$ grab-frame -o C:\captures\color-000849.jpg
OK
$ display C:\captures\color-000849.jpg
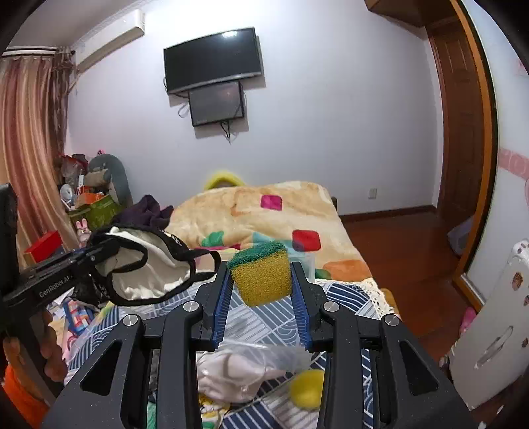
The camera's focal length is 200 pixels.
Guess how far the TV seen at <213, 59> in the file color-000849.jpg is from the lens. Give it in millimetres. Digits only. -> 1122
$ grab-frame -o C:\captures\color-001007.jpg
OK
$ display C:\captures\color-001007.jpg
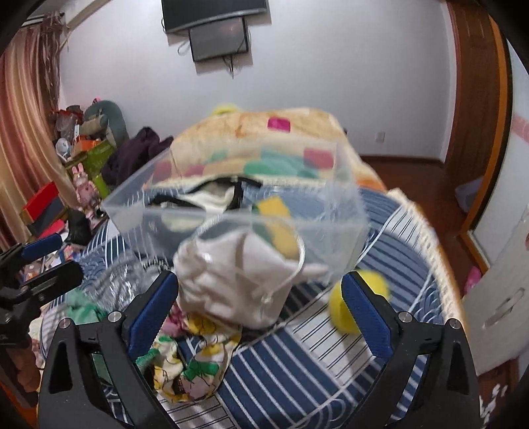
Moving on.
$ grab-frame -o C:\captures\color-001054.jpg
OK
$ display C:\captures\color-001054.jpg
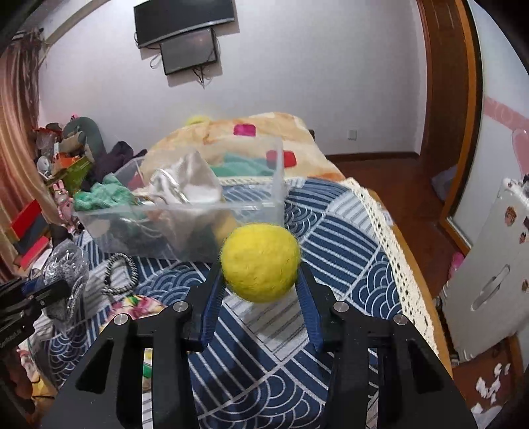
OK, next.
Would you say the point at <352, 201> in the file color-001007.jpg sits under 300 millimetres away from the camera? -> Yes
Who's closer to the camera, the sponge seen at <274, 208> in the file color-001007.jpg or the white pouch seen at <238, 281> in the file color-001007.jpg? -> white pouch
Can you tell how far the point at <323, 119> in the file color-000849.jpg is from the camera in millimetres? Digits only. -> 1372
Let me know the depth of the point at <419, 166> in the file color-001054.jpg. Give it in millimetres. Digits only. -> 1560
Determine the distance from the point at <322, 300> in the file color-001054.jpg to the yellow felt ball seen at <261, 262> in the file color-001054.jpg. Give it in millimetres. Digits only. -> 38
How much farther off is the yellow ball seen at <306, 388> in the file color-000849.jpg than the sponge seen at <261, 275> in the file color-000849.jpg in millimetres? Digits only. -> 41
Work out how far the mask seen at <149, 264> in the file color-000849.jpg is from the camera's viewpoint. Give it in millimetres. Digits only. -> 194
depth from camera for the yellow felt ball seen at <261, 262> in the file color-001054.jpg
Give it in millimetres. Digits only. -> 105
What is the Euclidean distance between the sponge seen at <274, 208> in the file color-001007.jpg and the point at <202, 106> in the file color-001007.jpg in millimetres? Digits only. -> 1504
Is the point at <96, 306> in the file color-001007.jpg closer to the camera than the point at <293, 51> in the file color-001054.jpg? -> Yes
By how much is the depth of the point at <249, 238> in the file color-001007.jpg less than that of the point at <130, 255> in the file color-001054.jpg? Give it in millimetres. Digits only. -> 97
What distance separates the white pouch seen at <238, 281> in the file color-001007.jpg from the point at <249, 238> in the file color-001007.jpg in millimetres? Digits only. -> 25
